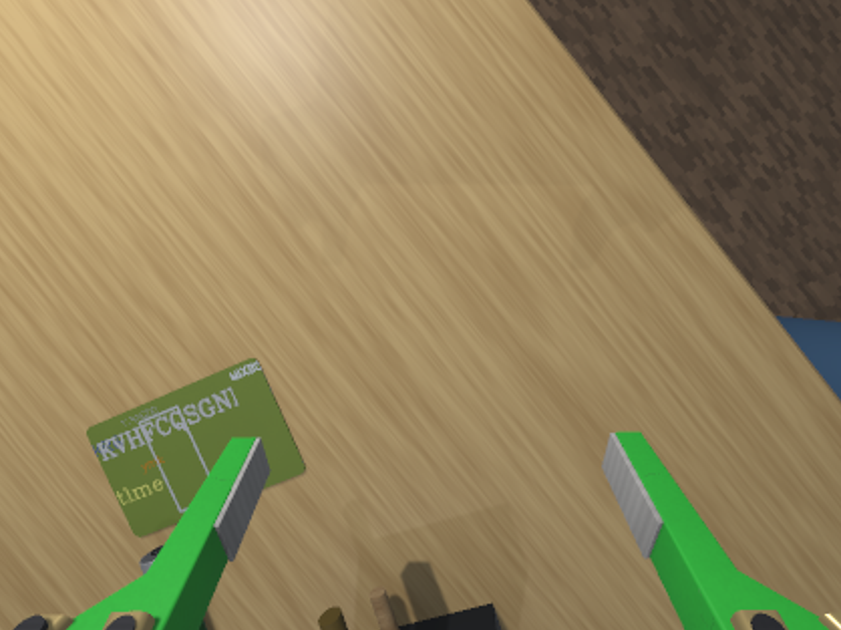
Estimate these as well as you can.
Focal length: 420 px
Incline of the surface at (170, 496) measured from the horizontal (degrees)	0
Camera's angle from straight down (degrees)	6
